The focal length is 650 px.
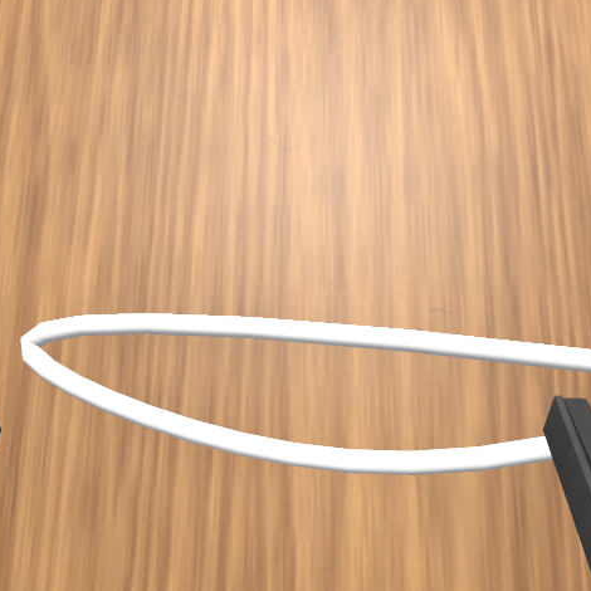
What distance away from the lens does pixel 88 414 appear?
0.15 meters

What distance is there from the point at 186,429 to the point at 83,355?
0.109 ft

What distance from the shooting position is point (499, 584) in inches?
5.14

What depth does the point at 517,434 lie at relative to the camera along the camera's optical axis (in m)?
0.14

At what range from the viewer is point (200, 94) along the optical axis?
6.72 inches

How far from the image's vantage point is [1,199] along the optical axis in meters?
0.17

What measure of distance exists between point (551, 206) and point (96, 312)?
0.11 meters

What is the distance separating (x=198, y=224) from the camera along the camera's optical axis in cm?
16.0

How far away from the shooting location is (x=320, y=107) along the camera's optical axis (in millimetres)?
165

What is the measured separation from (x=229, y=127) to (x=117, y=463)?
3.40 inches

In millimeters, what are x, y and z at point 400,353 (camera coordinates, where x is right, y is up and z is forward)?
(23, -13, 146)

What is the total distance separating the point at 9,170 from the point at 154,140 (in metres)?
0.04

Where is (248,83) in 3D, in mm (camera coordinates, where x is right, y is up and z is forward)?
(-12, 55, 170)

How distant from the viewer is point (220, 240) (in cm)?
15.9

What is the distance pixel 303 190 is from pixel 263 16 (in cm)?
5.2

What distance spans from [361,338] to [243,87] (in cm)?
7.4

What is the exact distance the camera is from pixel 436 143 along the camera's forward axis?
0.16m

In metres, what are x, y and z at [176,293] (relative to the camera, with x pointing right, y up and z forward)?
(-0.028, 0.000, 0.156)
